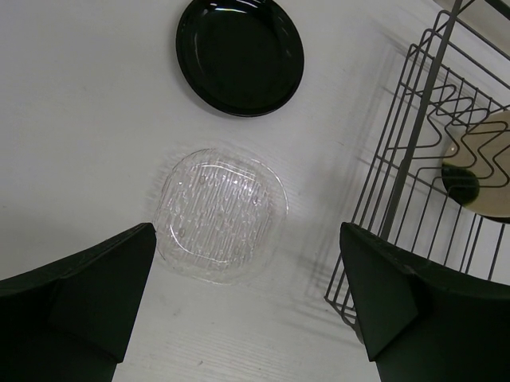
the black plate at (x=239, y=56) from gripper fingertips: 27.3cm
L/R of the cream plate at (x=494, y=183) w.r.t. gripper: right
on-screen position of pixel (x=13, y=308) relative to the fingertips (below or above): below
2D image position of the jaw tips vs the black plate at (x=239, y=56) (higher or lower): lower
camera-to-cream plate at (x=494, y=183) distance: 39.6cm
